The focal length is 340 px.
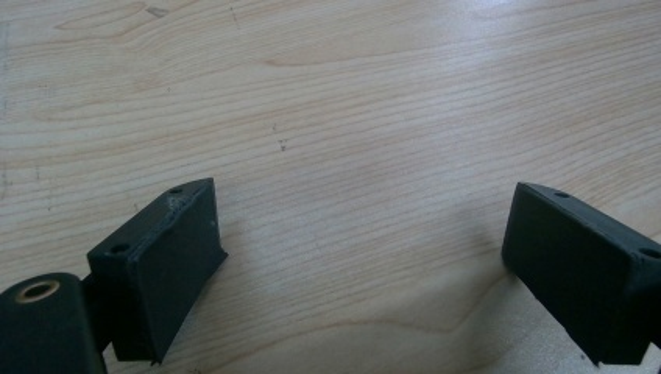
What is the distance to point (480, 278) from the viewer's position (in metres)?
0.10

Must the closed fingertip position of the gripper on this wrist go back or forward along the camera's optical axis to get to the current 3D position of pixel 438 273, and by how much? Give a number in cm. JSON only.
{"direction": "back", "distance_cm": 1.7}

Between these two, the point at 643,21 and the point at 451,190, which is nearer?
the point at 451,190

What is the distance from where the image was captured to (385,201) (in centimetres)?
10.6

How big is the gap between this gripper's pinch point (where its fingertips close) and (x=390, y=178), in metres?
0.01

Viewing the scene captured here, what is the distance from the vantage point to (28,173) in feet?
0.36

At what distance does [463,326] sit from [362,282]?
2.9 centimetres

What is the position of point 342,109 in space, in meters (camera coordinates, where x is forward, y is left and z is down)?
(0.122, -0.004, -0.028)

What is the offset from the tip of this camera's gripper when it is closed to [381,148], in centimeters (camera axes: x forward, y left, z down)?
(0.1, -0.8, -2.1)

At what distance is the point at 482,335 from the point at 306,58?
4.43 inches

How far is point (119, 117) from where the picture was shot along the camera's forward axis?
120 millimetres

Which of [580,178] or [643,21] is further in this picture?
[643,21]

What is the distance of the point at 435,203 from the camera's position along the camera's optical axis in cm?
10.6

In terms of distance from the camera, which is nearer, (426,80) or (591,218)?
(591,218)

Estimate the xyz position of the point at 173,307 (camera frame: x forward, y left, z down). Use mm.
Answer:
(69, 32, 25)

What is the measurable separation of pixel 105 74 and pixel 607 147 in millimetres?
185

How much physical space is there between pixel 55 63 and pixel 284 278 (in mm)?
126

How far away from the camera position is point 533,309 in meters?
0.09

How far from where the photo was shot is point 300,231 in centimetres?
10.2

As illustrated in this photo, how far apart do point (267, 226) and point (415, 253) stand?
0.04m

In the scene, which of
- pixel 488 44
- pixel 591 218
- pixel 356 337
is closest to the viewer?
pixel 591 218

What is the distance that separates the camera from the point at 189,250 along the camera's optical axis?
74 millimetres

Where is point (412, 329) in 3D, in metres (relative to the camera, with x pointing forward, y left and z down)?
(0.090, -0.022, 0.038)

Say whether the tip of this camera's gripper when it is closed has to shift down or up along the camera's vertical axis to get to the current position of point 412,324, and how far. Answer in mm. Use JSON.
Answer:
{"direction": "down", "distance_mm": 29}

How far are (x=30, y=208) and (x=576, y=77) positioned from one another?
0.646 feet

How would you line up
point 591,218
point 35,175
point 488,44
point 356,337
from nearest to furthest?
1. point 591,218
2. point 356,337
3. point 35,175
4. point 488,44

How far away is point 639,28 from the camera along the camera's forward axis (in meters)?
0.14
